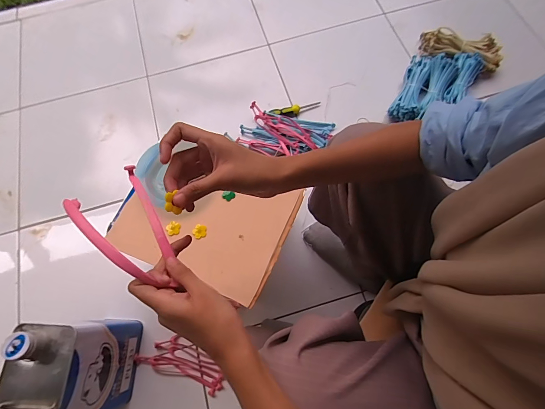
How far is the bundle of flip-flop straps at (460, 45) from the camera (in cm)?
87.6
